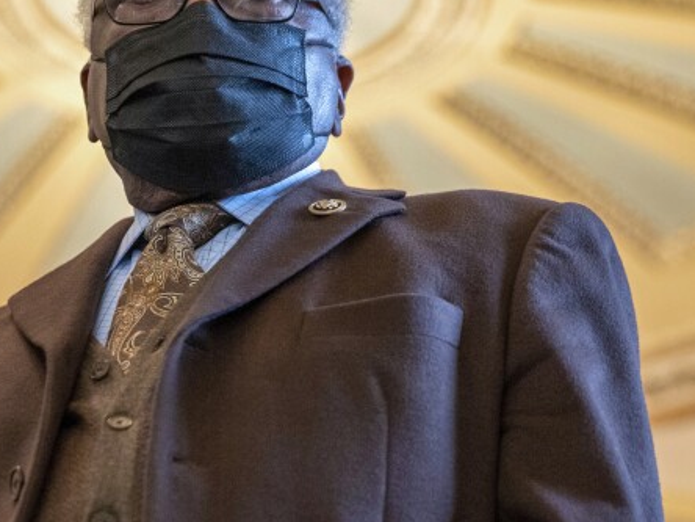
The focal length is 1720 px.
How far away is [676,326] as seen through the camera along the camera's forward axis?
10802mm

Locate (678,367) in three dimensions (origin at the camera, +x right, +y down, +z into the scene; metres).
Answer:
(2.13, 0.68, 10.94)

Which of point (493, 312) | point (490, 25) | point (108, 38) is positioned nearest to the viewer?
point (493, 312)

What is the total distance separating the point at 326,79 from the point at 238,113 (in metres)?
0.20

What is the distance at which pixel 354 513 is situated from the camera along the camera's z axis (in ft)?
5.86

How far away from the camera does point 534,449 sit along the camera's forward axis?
6.06 ft

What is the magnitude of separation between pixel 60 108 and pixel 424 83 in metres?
2.19

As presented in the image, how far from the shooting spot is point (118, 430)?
1925mm

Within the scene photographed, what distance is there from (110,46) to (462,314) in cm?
65

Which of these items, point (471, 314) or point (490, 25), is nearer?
point (471, 314)

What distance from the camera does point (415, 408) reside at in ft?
6.09

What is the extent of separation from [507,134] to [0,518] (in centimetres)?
847

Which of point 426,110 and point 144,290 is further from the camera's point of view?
point 426,110

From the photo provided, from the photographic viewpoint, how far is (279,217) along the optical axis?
2127mm

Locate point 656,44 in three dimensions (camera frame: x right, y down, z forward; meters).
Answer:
(1.66, -1.16, 9.24)

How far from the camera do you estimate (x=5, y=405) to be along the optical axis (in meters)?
2.08

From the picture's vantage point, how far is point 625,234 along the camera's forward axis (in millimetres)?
10437

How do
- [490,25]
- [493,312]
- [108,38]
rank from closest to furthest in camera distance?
[493,312], [108,38], [490,25]

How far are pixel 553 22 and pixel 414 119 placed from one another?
4.19ft

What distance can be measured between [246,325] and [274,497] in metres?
0.24

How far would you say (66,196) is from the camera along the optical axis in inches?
423

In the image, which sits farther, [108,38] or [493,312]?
[108,38]

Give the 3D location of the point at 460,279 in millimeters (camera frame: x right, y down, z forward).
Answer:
(133, 22, 2009)
